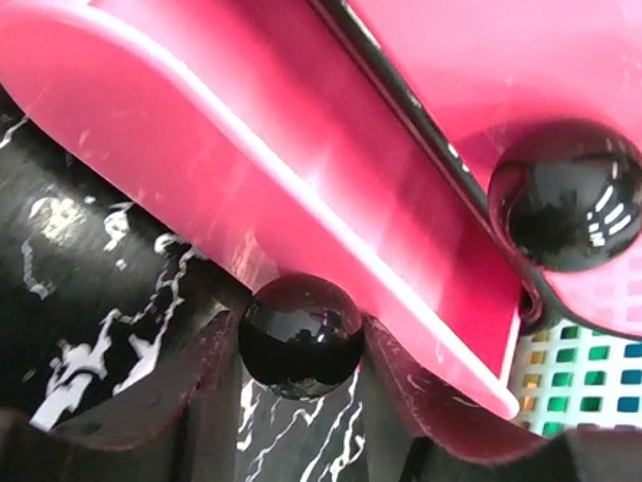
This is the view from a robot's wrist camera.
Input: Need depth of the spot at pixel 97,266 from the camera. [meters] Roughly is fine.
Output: 0.14 meters
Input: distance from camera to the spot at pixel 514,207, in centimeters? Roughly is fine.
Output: 10 centimeters
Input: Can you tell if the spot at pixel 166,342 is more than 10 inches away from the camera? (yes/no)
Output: no
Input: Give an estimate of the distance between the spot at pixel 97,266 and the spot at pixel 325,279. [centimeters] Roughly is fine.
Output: 6 centimeters
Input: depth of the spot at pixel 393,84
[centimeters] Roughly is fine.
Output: 12 centimeters
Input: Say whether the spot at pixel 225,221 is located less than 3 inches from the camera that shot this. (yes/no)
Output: no
